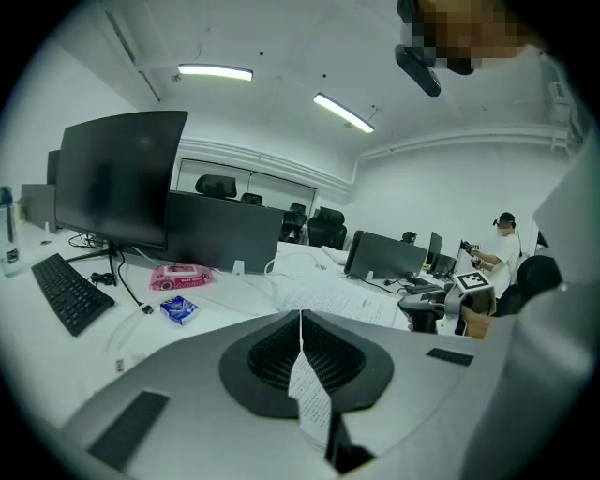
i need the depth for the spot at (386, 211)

About 263.5 centimeters

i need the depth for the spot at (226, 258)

About 46.6 centimeters

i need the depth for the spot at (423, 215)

About 195.1 centimeters

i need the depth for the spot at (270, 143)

About 270.8 centimeters

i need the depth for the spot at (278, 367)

About 7.0 centimeters

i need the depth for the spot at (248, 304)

About 35.4 centimeters

